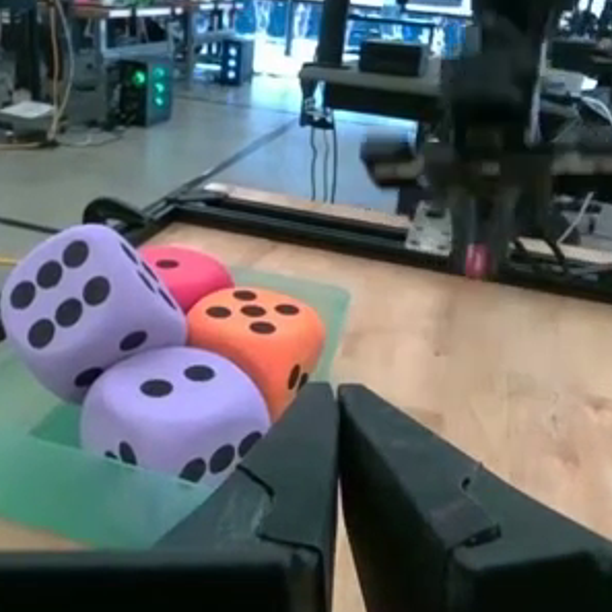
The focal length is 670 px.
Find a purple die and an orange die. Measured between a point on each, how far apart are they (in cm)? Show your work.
Purple die: pixel (91, 312), depth: about 36.2 cm
Orange die: pixel (252, 324), depth: about 42.7 cm
Difference across the image: about 8.6 cm
Depth difference = 42.7 - 36.2 = 6.5 cm
Straight-line distance = sqrt(difference across the image^2 + depth difference^2) = sqrt(8.6^2 + 6.5^2) = 10.8 cm
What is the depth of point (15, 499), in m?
0.359
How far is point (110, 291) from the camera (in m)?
0.365
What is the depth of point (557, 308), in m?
0.693
